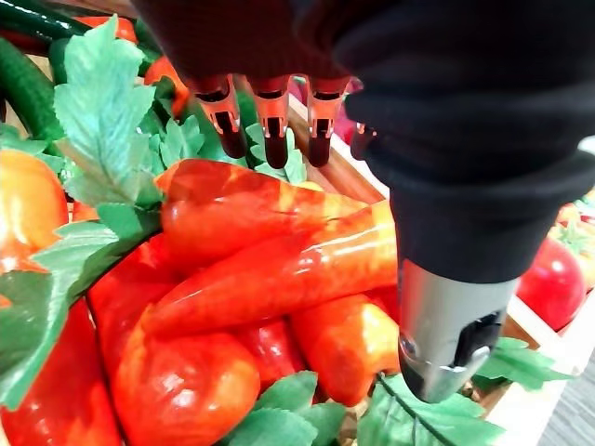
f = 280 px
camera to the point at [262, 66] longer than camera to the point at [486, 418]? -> No.
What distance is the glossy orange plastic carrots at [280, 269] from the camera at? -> About 11.2 cm.
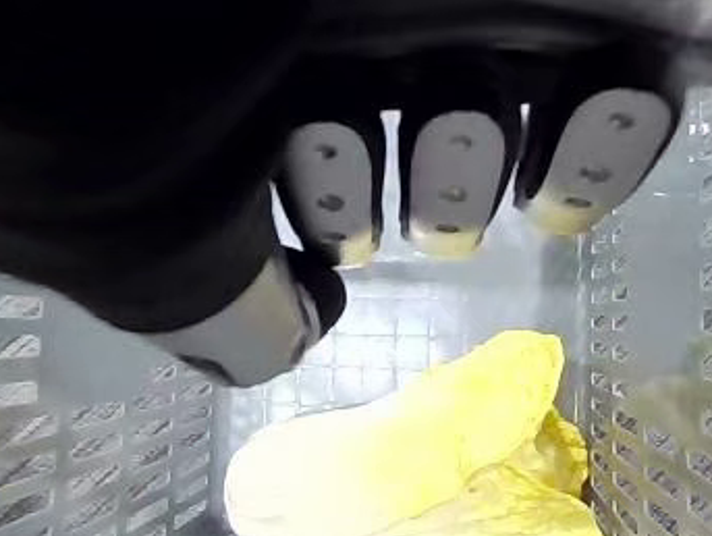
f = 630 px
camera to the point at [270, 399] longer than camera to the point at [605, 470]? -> Yes.
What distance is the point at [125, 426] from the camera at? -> About 28.5 cm.
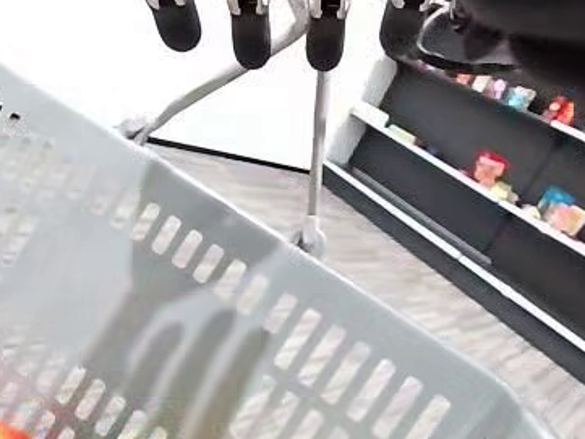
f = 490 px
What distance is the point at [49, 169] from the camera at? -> About 26.5 cm.
